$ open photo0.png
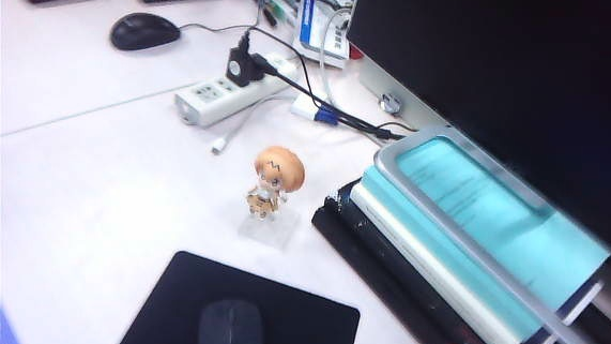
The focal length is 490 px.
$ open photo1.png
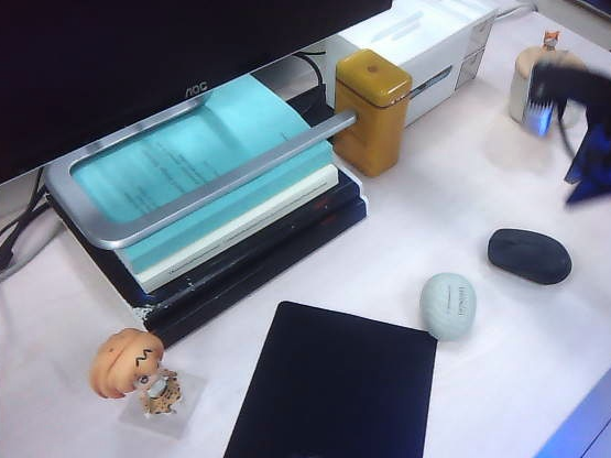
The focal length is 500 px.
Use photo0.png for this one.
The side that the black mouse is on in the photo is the left.
